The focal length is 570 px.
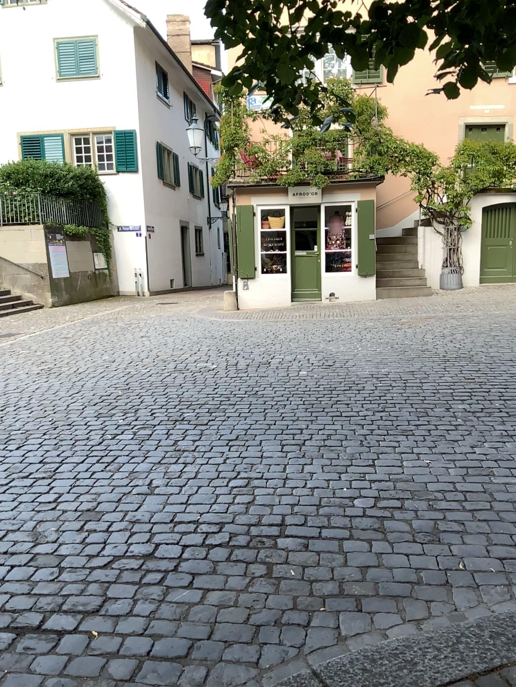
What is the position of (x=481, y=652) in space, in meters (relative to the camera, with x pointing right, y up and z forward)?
(0.80, -1.12, 2.05)

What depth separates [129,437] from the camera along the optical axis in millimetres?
4789

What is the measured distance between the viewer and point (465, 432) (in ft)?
14.9

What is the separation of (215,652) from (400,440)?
259 centimetres

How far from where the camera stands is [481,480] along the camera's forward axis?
369 cm

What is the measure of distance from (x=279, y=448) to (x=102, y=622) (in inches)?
85.5

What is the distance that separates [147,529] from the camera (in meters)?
3.26

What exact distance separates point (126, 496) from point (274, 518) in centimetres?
101

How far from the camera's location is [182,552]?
9.80 ft

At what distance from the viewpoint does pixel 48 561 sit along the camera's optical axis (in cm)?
297

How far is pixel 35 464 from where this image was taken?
429cm

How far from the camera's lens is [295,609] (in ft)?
8.18

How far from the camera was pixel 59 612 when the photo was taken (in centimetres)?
255

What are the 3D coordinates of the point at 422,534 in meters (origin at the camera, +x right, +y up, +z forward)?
(0.88, -1.04, 3.09)

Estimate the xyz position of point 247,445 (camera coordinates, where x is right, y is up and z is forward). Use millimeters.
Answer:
(-93, -823, 4512)

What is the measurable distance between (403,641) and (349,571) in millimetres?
635
